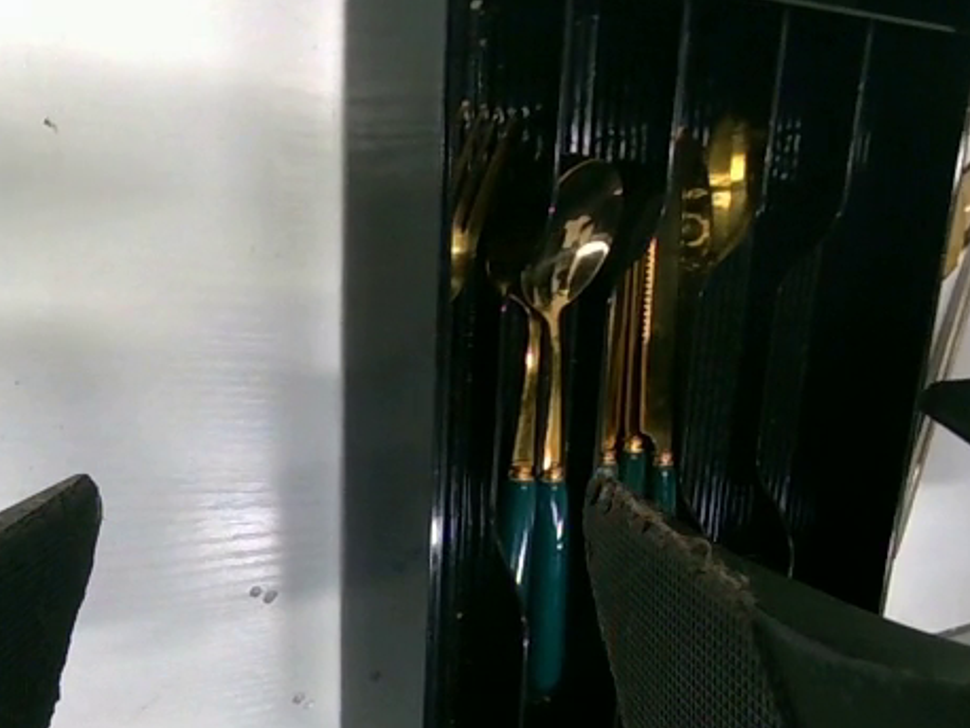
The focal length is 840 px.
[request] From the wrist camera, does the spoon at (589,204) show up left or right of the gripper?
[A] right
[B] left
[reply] [A] right
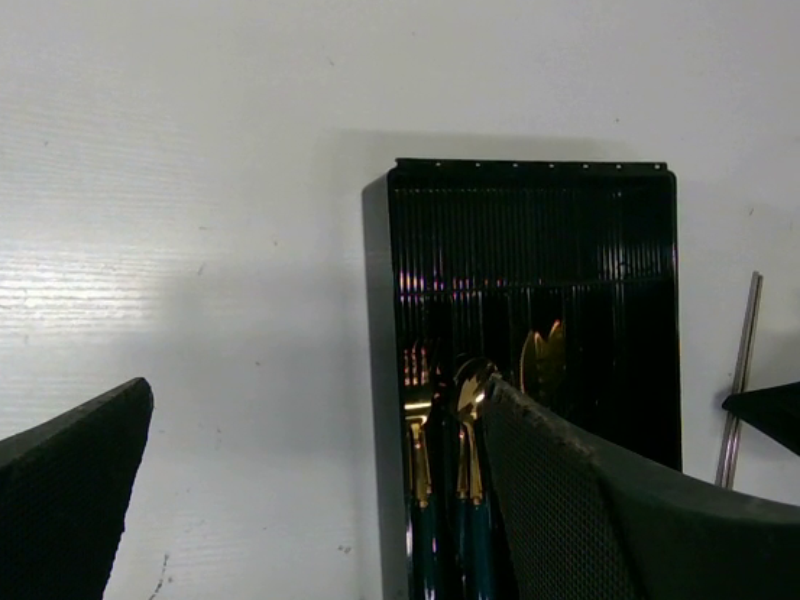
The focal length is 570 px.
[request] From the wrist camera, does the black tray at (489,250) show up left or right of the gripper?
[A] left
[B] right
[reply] [B] right
